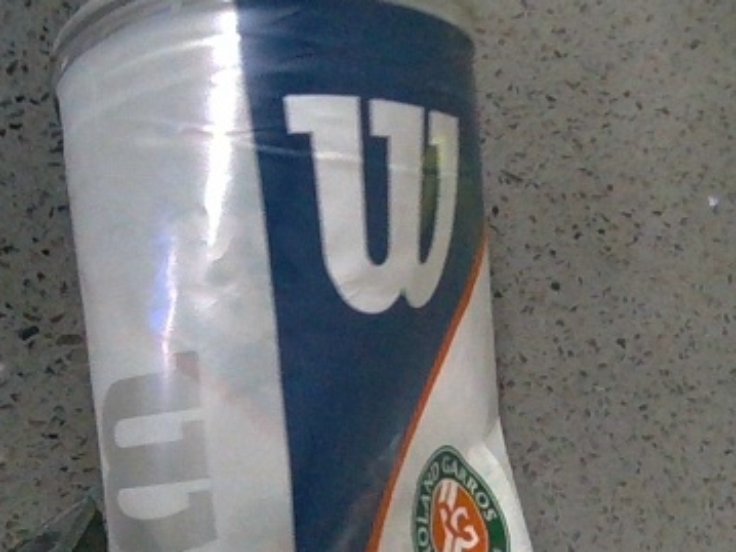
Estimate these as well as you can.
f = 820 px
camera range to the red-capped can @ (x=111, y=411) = Not in view.
the spot at (x=419, y=183) distance from lens = 12.0 centimetres.
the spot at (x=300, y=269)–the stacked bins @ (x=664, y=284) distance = Can't see any stacked bins.
distance from camera to the spot at (x=21, y=288) = 15.9 centimetres.
